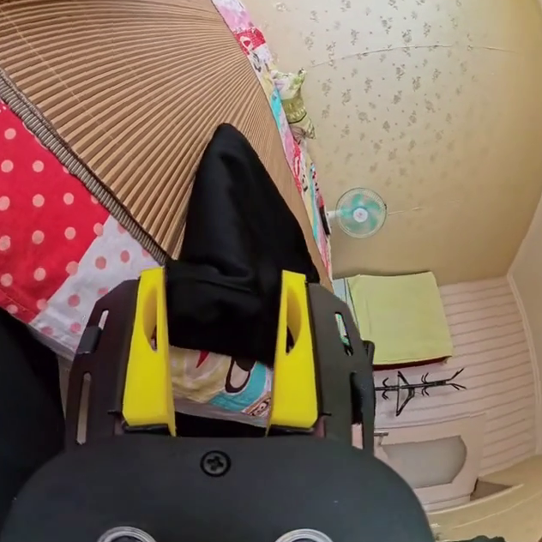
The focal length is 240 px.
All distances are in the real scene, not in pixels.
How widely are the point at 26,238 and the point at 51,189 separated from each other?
40 mm

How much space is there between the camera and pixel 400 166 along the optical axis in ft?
6.504

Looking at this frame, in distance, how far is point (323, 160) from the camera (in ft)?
6.694

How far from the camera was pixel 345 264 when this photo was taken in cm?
308.6

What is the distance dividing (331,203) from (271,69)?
4.645 ft

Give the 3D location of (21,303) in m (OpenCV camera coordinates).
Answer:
(-0.159, 0.021, 0.099)

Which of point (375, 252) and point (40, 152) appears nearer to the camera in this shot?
point (40, 152)

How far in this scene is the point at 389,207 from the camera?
7.733 feet

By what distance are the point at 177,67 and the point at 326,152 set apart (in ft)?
6.304

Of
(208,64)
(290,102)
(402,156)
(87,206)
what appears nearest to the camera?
(87,206)

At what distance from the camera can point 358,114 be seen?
1.673 meters

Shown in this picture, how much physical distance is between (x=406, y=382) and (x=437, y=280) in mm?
1580

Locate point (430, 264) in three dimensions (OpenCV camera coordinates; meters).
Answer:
(2.170, -0.090, 2.911)

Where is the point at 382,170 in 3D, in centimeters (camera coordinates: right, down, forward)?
(106.9, -92.2, 204.3)

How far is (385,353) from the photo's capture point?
8.267ft

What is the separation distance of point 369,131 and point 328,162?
0.458 metres

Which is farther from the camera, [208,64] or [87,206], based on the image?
[208,64]

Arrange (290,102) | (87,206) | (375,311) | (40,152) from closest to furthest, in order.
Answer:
(40,152) → (87,206) → (290,102) → (375,311)

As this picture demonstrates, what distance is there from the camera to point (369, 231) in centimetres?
208.0

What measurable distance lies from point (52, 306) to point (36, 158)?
0.107m

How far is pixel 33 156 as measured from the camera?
0.099 m

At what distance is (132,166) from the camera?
192mm
